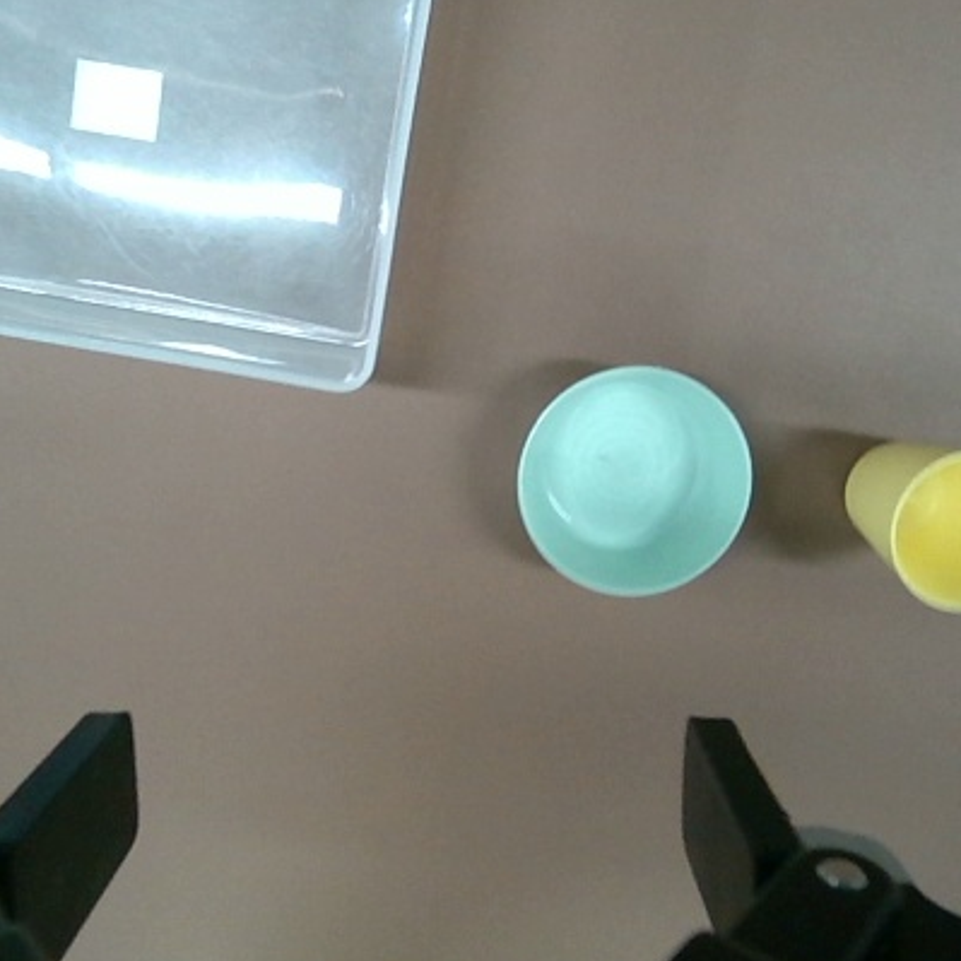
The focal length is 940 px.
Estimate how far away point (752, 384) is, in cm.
50.8
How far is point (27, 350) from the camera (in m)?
0.503
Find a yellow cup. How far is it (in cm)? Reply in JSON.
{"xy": [954, 519], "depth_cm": 49.4}
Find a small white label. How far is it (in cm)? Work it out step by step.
Location: (114, 95)
Edge pixels: (72, 93), (160, 107)
Span in pixels = √((160 − 72)² + (107 − 93)²) = 89 px
True span ≈ 4.6 cm
Distance from the camera = focal length × true span ÷ span in pixels = 940 × 4.6 ÷ 89 = 48.6 cm
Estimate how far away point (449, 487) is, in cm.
51.6
